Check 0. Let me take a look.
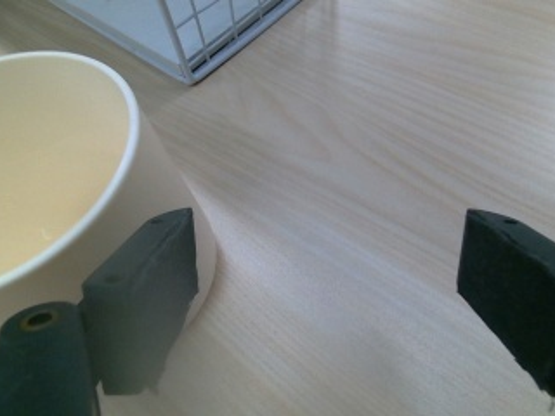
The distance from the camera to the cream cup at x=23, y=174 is 0.152 metres.
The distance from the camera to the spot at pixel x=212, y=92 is 0.235 metres.
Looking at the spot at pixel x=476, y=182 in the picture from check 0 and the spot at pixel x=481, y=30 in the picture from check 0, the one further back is the spot at pixel x=481, y=30 in the picture from check 0.
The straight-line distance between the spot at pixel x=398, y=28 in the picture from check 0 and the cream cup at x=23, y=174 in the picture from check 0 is 0.233 metres.
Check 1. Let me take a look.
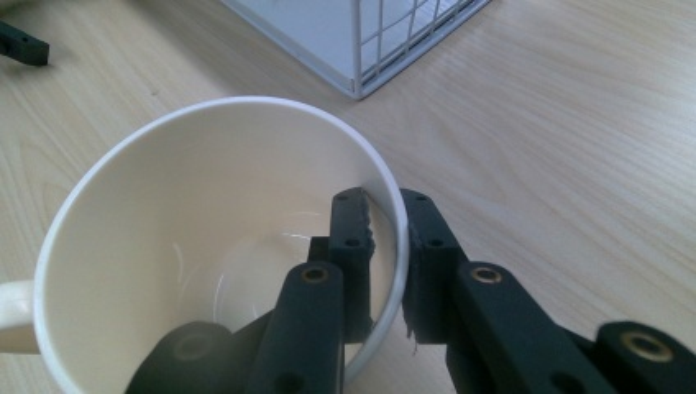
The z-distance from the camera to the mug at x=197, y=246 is 0.156 metres.
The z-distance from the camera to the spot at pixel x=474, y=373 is 0.063 metres.
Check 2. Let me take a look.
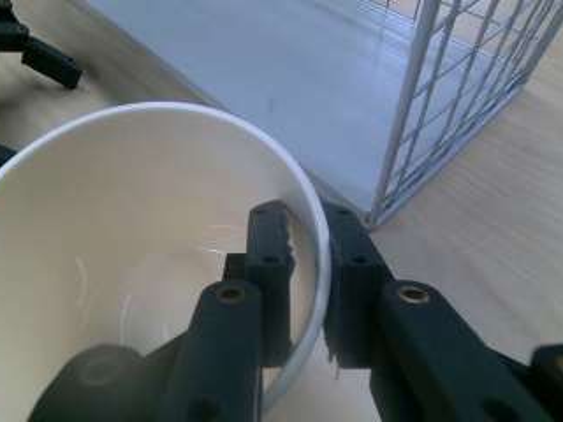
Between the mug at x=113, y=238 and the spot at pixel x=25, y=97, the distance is 0.219 metres.
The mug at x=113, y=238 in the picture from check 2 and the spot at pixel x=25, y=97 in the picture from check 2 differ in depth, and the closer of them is the mug at x=113, y=238 in the picture from check 2.
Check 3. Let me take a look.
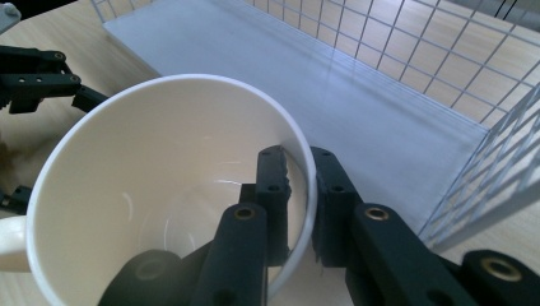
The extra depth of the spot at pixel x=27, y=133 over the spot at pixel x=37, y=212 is 0.167 metres.
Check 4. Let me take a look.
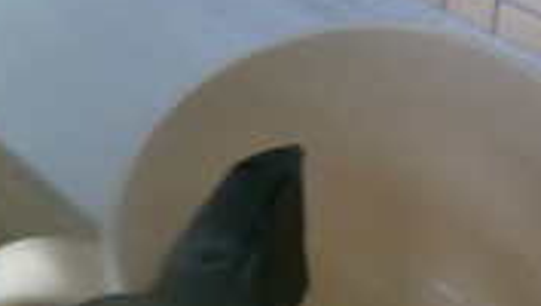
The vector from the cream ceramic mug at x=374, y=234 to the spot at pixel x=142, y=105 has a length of 0.117 metres.
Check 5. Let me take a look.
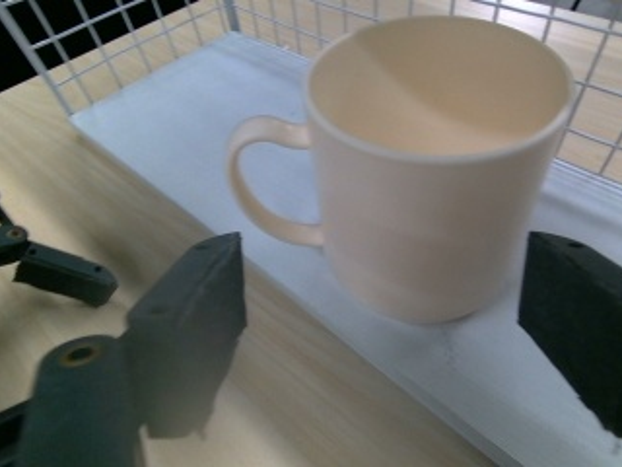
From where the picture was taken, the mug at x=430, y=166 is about 0.106 metres away.
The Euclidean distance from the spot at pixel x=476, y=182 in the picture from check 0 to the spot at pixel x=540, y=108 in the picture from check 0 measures 0.068 metres.
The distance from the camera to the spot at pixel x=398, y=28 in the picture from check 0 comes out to 0.250 metres.
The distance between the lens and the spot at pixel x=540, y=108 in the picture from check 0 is 0.205 metres.
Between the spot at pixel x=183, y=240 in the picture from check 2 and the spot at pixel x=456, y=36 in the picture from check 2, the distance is 0.252 metres.
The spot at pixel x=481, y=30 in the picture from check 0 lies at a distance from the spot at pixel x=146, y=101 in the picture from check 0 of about 0.222 metres.
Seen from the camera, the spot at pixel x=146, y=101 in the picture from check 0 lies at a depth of 0.237 metres.
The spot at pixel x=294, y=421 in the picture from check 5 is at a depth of 0.173 metres.
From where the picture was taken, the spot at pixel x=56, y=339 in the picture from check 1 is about 0.077 metres away.
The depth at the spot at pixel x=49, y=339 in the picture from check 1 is 0.076 metres.
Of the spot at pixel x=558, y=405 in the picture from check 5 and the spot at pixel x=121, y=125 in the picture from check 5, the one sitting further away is the spot at pixel x=121, y=125 in the picture from check 5.
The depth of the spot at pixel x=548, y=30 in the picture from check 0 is 0.236 metres.
